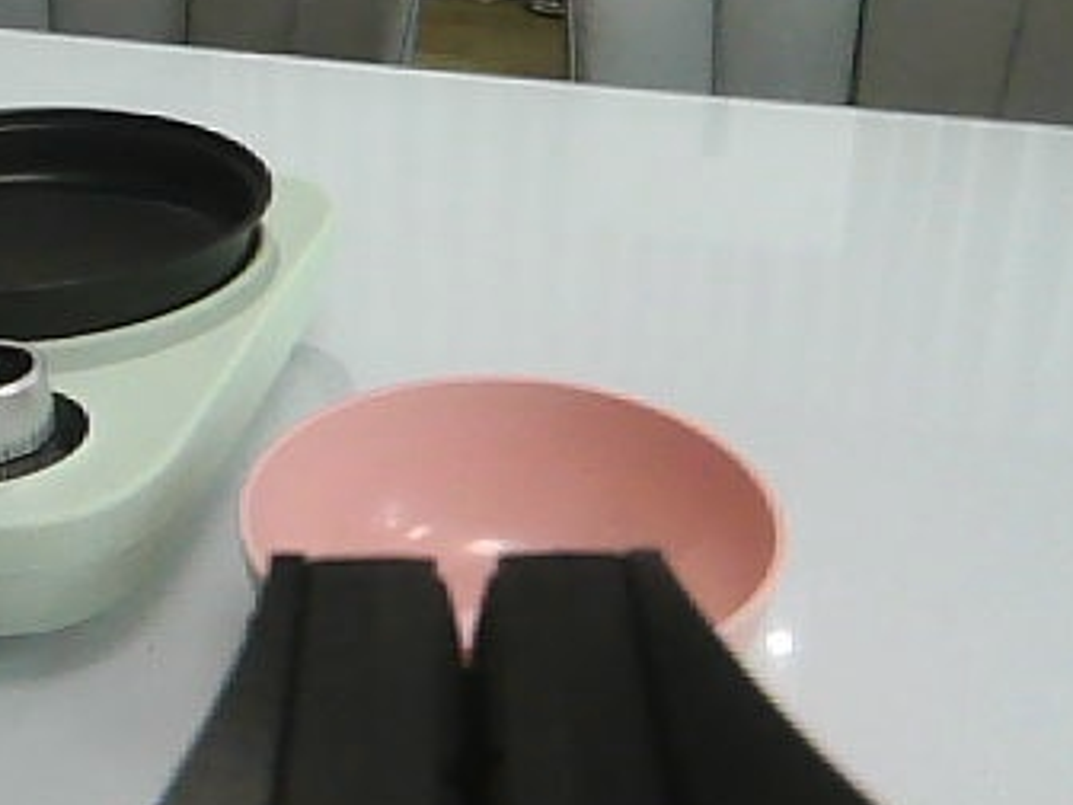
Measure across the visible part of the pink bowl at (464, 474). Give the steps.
Actual size ≈ 13.1 cm
Edge pixels: (241, 508), (780, 514)
Size in the image = √((780 − 241)² + (514 − 508)²) = 539 px
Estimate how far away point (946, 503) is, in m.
0.499
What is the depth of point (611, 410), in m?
0.435
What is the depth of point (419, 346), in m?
0.590
